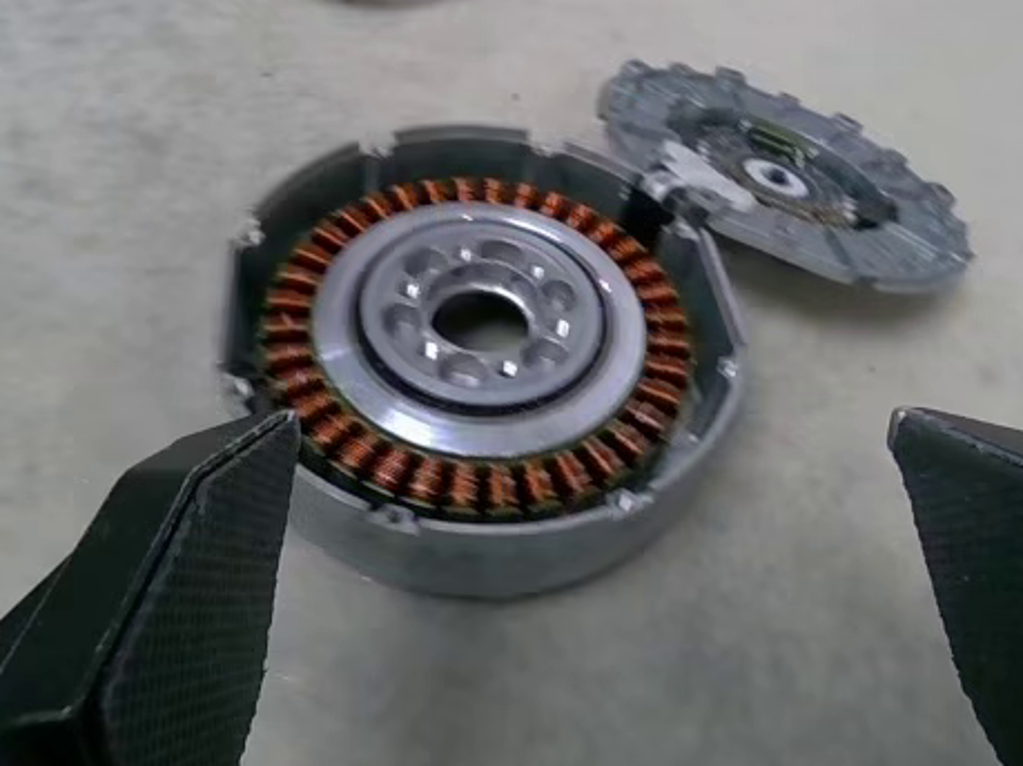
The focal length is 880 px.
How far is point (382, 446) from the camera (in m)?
0.111
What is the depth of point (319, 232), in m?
0.130
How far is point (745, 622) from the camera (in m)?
0.115
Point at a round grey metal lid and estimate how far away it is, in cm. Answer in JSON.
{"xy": [805, 188], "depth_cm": 15.8}
